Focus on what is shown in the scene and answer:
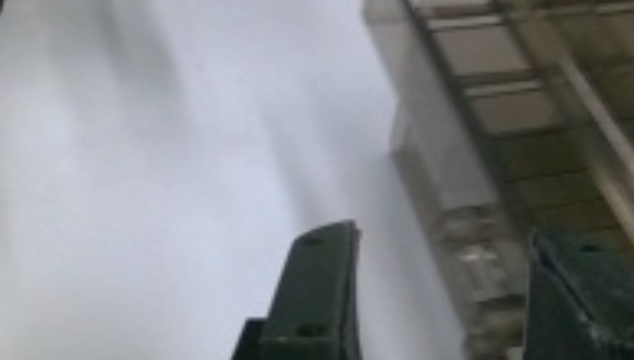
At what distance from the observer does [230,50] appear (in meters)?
0.337

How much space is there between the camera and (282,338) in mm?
75

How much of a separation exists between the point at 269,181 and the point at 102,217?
0.209ft

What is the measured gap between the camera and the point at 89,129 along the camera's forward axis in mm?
302

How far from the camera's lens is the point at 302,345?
0.074m

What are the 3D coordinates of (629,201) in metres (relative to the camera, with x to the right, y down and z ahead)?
(0.070, 0.005, 0.154)

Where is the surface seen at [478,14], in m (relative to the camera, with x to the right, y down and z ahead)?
(0.045, -0.045, 0.197)

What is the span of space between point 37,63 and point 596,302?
298 mm

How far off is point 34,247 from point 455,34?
0.165m

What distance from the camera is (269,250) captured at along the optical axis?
10.37 inches

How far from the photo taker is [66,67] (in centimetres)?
32.6

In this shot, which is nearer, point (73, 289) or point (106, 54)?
point (73, 289)

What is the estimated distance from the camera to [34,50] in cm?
33.2

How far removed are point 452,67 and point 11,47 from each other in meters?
0.230

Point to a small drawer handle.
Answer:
(491, 342)

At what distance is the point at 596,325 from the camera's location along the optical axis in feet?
0.243

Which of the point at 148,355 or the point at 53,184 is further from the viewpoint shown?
the point at 53,184
